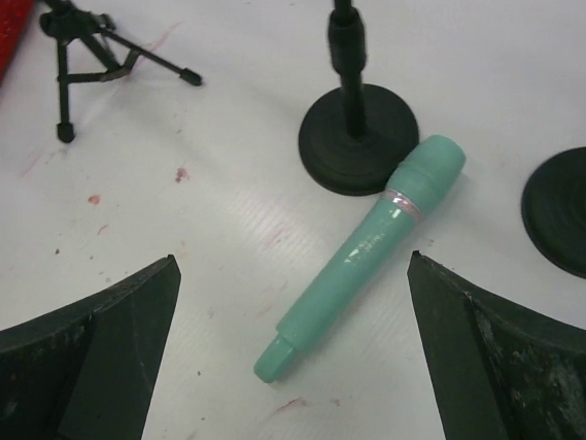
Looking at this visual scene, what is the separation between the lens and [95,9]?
1.629 ft

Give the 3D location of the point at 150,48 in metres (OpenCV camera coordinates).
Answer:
(-0.161, -0.194, 0.458)

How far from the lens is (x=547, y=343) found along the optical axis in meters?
0.067

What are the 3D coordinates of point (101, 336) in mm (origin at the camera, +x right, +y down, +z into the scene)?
(-45, 27, 96)

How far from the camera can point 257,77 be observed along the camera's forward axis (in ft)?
1.366

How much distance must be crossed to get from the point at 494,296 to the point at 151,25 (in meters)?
0.494

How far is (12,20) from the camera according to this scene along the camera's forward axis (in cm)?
48.1

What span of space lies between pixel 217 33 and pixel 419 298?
0.409 metres

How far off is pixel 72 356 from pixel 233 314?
262mm

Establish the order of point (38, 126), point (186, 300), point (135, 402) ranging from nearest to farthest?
1. point (135, 402)
2. point (186, 300)
3. point (38, 126)

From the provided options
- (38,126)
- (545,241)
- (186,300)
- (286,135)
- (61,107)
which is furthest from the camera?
(38,126)

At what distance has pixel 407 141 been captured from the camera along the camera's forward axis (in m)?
0.345

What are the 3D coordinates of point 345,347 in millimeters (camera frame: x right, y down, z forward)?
(41, 100, 317)

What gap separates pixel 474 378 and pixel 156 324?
93mm

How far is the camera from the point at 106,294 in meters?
0.109

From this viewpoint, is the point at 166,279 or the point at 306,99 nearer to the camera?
the point at 166,279

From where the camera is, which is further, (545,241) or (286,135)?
(286,135)

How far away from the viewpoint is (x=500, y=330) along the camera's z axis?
7.9cm

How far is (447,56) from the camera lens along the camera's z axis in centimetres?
38.0

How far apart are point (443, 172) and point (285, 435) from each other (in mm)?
232

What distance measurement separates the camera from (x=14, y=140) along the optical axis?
1.486ft

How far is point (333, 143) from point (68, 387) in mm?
303

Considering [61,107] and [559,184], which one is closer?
[559,184]
